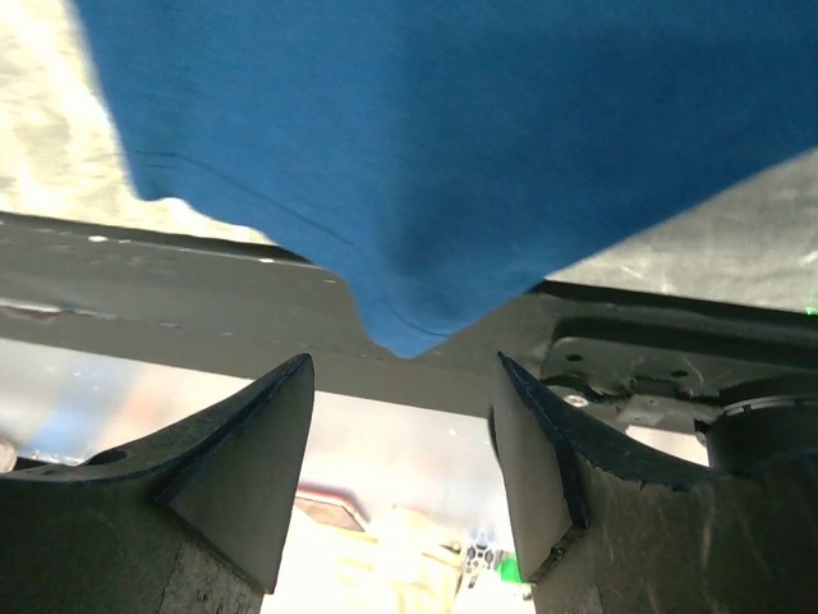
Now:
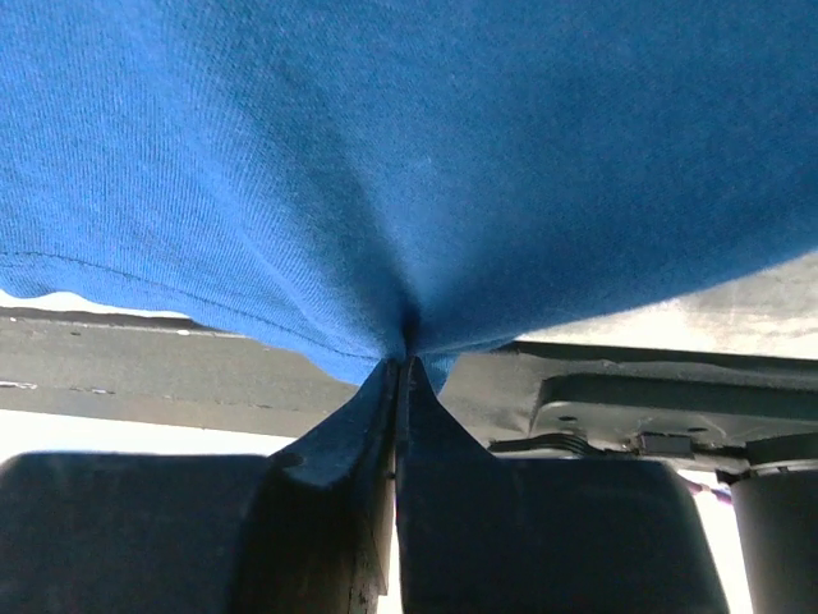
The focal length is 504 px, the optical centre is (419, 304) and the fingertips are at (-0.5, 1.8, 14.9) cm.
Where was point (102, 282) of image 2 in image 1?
[211, 189]
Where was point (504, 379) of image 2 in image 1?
[525, 318]
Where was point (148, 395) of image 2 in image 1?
[208, 331]
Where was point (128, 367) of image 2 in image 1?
[202, 298]
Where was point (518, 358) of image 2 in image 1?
[538, 298]
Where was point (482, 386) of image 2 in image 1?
[506, 328]
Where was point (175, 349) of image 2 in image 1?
[252, 279]
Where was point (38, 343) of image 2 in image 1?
[132, 269]
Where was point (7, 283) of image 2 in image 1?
[134, 183]
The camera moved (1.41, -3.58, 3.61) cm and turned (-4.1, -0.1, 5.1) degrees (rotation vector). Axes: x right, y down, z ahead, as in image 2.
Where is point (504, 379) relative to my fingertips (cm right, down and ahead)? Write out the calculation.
In image 1: (525, 318)
Lens distortion: small
With the camera's turn undone = (525, 318) rotated by (4.1, 0.1, -5.1) degrees = (525, 272)
Parallax in y = 272 − 379 = -107 px
Pixels from centre = 272 − 304 = -32 px
Depth = (focal length × move down − pixels from centre × move ahead) / parallax = (504 × (-3.58) − (-32) × 3.61) / (-107) = (-1804.32 − (-115.52)) / (-107) = -1688.8 / (-107) = 15.8 cm
Right of the camera = (x − centre x) × depth / focal length = (504 − 419) × 15.8 / 504 = 2.7 cm
Down from the camera = (y − centre y) × depth / focal length = (379 − 304) × 15.8 / 504 = 2.4 cm
Offset = (right, down, depth) − fingertips = (2.7, 2.4, 15.8) − (-0.5, 1.8, 14.9) = (3.2, 0.6, 0.9) cm
Between the fingers? maybe
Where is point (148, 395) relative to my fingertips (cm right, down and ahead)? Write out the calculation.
In image 1: (208, 331)
Lens distortion: small
With the camera's turn undone = (208, 331) rotated by (4.1, 0.1, -5.1) degrees = (211, 313)
Parallax in y = 313 − 395 = -82 px
Pixels from centre = 313 − 304 = 9 px
Depth = (focal length × move down − pixels from centre × move ahead) / parallax = (504 × (-3.58) − 9 × 3.61) / (-82) = (-1804.32 − 32.49) / (-82) = -1836.81 / (-82) = 22.4 cm
Right of the camera = (x − centre x) × depth / focal length = (148 − 419) × 22.4 / 504 = -12.0 cm
Down from the camera = (y − centre y) × depth / focal length = (395 − 304) × 22.4 / 504 = 4.0 cm
Offset = (right, down, depth) − fingertips = (-12.0, 4.0, 22.4) − (-0.5, 1.8, 14.9) = (-11.5, 2.2, 7.5) cm
Between the fingers? no
